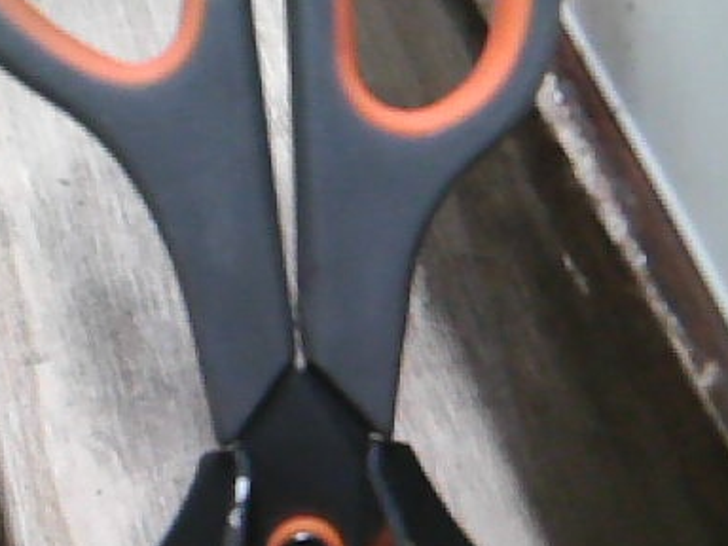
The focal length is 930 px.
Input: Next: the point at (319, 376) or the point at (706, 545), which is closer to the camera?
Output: the point at (319, 376)
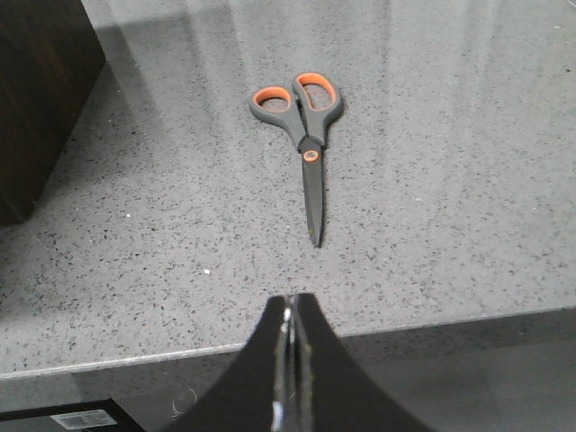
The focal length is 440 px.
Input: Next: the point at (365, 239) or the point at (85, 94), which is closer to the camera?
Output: the point at (365, 239)
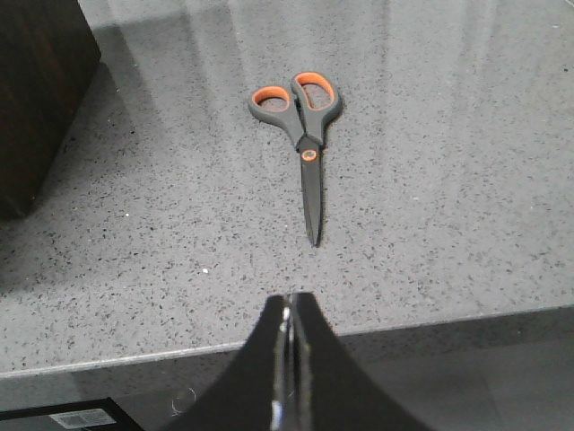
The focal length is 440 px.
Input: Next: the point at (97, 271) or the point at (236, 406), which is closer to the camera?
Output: the point at (236, 406)
